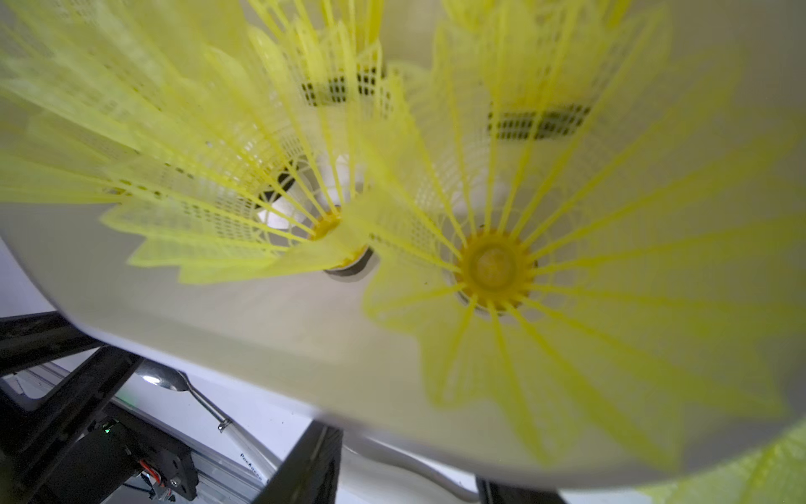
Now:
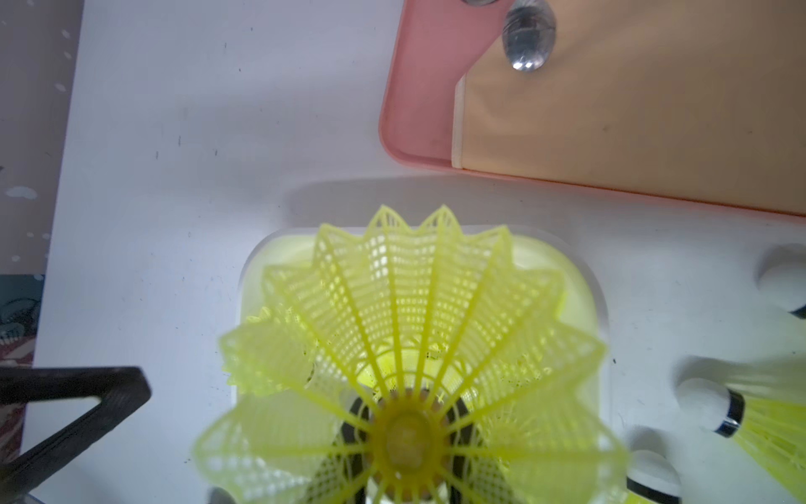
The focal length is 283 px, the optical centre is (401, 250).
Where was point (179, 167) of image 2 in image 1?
out of view
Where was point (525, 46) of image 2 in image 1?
out of view
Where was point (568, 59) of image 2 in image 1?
out of view
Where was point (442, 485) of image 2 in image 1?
moved
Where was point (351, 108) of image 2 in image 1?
out of view
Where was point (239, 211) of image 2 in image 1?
out of view
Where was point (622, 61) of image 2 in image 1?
out of view
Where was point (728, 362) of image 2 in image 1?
out of view
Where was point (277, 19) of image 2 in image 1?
out of view
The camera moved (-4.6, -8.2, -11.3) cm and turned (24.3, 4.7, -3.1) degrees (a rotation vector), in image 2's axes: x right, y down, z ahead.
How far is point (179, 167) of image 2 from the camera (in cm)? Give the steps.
In image 1: out of view, so can't triangulate
Depth by eye: about 33.6 cm
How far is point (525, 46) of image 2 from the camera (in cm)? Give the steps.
In image 1: out of view, so can't triangulate
Depth by eye: about 21.4 cm
